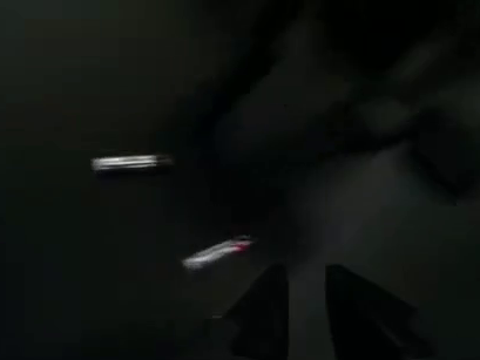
### True or false: from the camera, it is false that the red-tipped battery @ (216, 252) is left of the silver battery @ (132, 163)?
[A] true [B] false
[A] true

### To slide the silver battery @ (132, 163) to the nearest side edge of the photo, which way should it move, left or right?
[A] left [B] right
[A] left

